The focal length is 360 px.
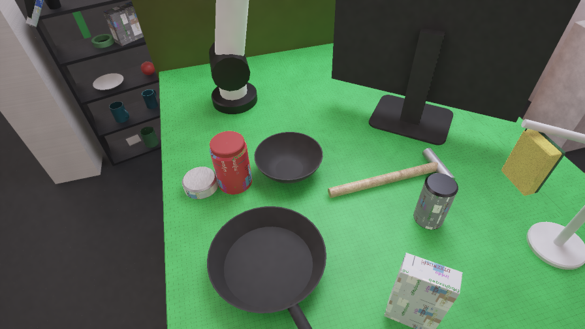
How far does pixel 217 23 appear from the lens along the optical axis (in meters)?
0.97

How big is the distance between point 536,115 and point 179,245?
2354 millimetres

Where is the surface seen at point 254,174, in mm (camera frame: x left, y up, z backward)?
(98, -26, -944)

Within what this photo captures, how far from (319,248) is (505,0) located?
657 millimetres

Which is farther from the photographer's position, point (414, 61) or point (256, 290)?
point (414, 61)

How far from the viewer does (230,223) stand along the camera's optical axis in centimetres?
78.9

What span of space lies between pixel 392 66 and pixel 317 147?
1.014 feet

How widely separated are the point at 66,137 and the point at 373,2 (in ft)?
5.84

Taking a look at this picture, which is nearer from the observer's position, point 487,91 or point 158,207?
point 487,91

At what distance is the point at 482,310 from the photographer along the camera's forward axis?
683 mm

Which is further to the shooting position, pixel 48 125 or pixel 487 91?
pixel 48 125

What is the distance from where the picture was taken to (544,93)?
85.71 inches

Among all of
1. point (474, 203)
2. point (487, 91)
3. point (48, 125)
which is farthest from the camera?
point (48, 125)

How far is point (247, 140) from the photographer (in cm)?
103.8

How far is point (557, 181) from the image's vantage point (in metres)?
0.90

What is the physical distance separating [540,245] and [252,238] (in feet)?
2.00

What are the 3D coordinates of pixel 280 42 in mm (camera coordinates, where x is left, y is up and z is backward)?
(45, 456, -1358)

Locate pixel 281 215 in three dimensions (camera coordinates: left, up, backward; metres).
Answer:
(0.026, -0.115, -0.814)

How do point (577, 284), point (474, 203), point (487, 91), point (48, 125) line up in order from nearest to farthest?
point (577, 284) < point (474, 203) < point (487, 91) < point (48, 125)

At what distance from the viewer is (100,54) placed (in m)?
1.80

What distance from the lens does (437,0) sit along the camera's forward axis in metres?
0.83

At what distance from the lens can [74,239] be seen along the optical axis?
6.137 feet

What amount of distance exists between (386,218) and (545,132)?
1.187 ft
